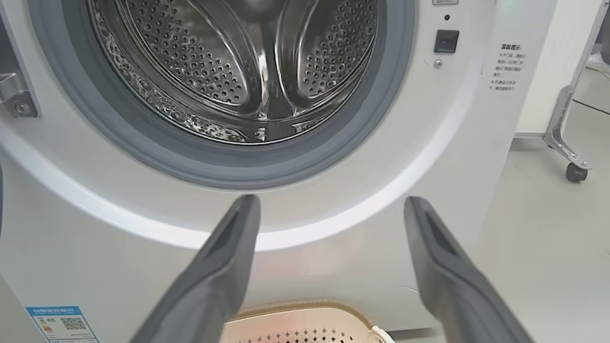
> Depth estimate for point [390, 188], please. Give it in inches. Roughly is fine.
16
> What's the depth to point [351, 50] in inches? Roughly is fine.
26
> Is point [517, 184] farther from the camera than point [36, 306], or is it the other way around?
point [517, 184]
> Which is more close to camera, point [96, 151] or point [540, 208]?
point [96, 151]
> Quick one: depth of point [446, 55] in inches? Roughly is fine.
13
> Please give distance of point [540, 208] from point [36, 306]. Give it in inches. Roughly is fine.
38
